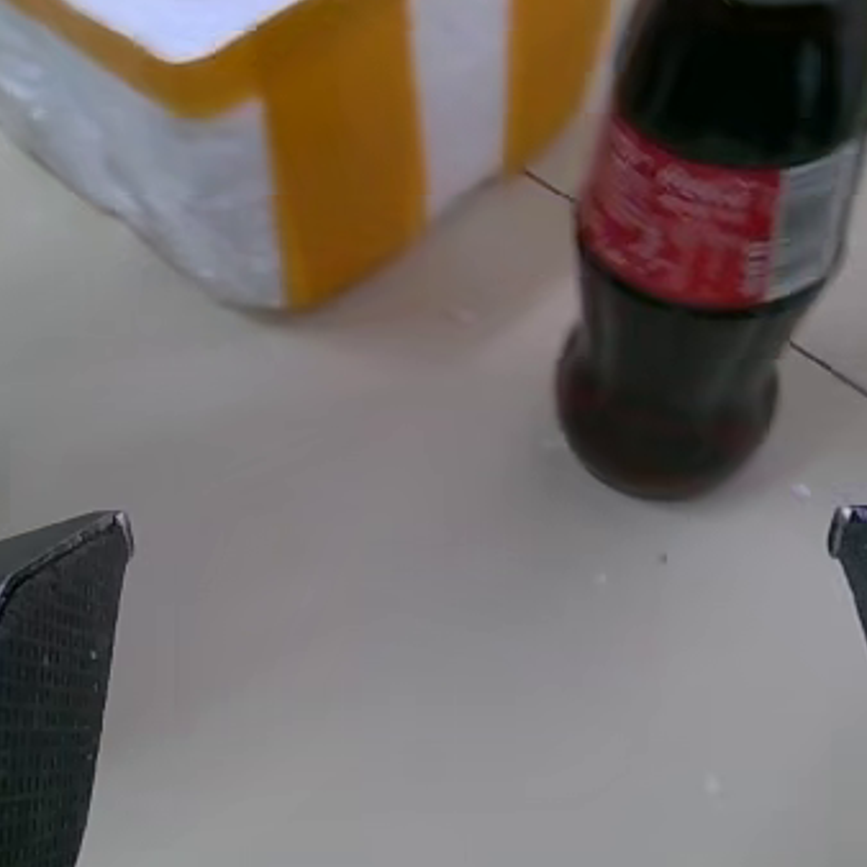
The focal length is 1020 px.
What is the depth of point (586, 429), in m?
0.26
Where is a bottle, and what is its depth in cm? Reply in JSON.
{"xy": [752, 52], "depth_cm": 17.0}
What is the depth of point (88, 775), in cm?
8.6
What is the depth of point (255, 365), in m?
0.31
